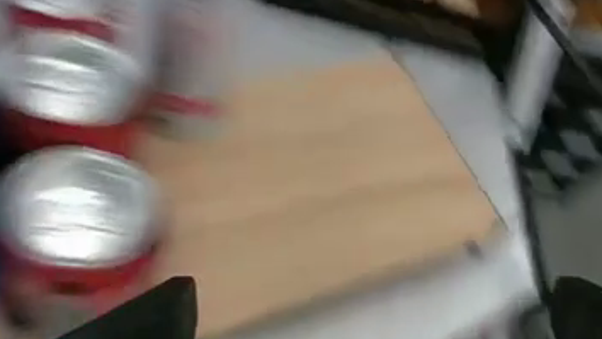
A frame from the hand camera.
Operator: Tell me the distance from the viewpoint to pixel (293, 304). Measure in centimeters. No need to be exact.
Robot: approximately 35cm
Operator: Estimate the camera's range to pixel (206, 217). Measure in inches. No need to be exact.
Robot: approximately 14in
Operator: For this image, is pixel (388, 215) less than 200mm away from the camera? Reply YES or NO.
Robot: NO
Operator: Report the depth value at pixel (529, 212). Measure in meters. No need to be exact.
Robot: approximately 0.52m
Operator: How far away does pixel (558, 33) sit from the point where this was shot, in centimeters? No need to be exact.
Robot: approximately 56cm
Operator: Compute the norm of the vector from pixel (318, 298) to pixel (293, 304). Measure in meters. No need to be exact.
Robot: approximately 0.02m
